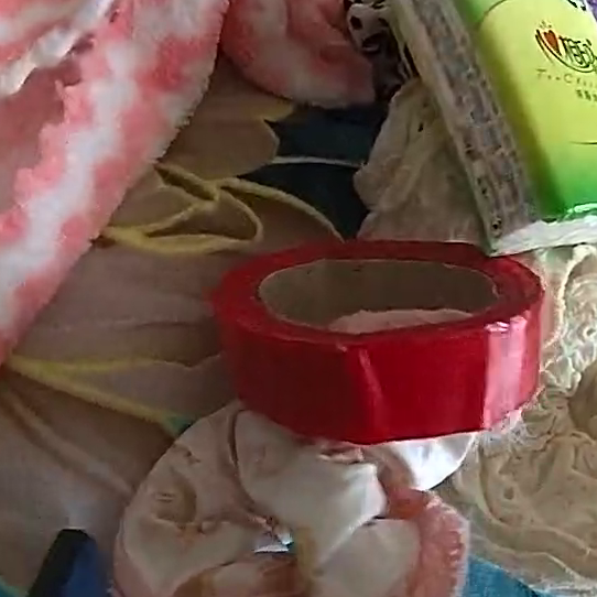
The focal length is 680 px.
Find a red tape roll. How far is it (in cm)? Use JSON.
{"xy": [466, 369], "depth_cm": 8.8}
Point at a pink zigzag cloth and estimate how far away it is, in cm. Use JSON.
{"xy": [7, 101], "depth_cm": 11.9}
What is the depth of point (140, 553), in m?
0.111
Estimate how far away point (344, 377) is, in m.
0.091
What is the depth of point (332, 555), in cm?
9.6
